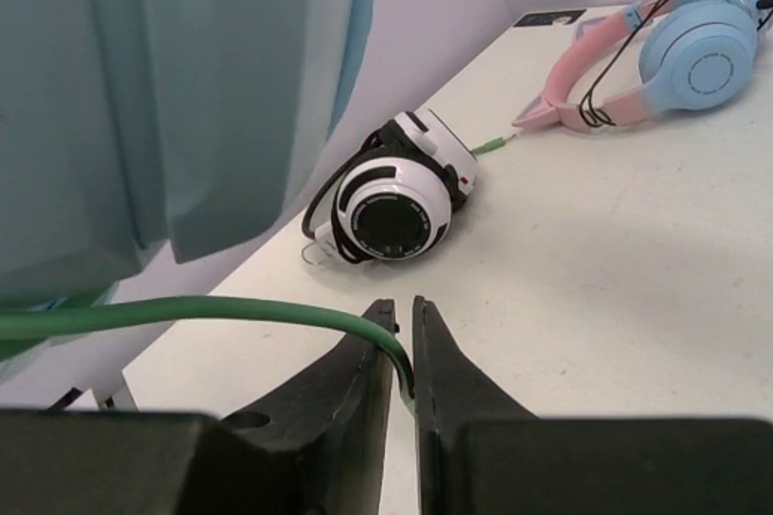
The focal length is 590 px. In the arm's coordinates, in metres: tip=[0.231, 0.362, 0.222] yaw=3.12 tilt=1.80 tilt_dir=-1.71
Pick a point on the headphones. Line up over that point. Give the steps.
Headphones: pixel (697, 55)
Going straight down, the gripper lands: below the image
Gap right in the image ≈ 0.171 m
Gap up in the image ≈ 0.337 m
Image right, in the arm's axes = (cos(yaw), sin(yaw)) = (cos(3.12), sin(3.12)) = (-1.000, 0.022)
Image up, in the arm's axes = (-sin(yaw), cos(yaw)) = (-0.022, -1.000)
Move = gap right * image right + gap up * image up = 0.171 * (-1.000, 0.022) + 0.337 * (-0.022, -1.000) = (-0.178, -0.333) m
Target = tip + move = (0.231, 0.362) + (-0.178, -0.333) = (0.053, 0.029) m
Length of the move = sqrt((-0.178)^2 + (-0.333)^2) = 0.378 m
Lined up before moving (within 0.02 m)? 0.378 >= 0.02, so no
